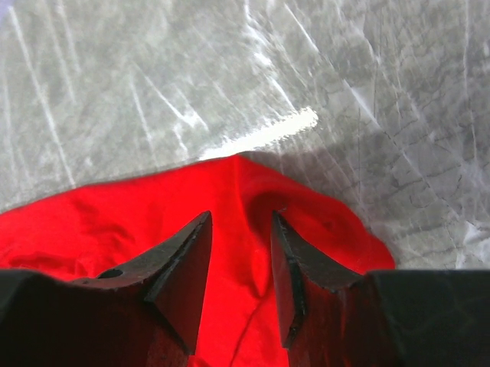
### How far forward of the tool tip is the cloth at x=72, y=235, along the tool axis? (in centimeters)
5.9 cm more.

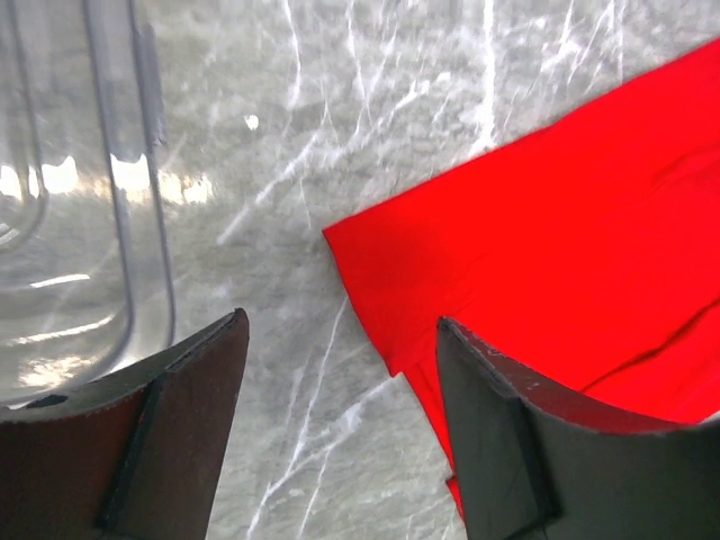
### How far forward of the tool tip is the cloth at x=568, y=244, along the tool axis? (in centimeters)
12.8 cm more.

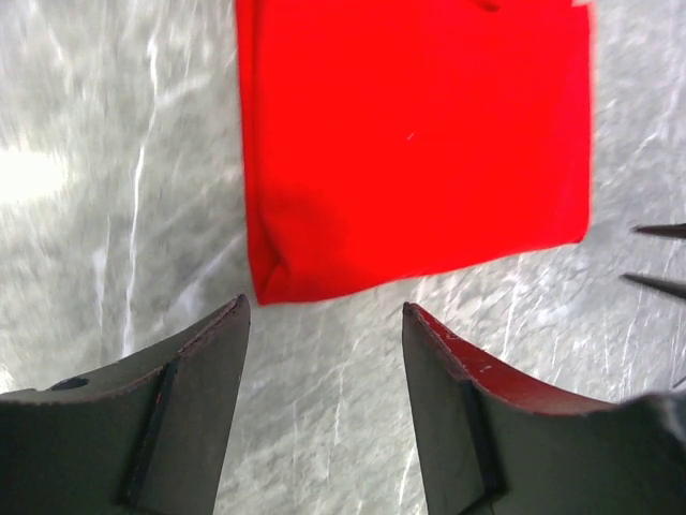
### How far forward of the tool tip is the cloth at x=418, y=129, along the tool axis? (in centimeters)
14.8 cm more.

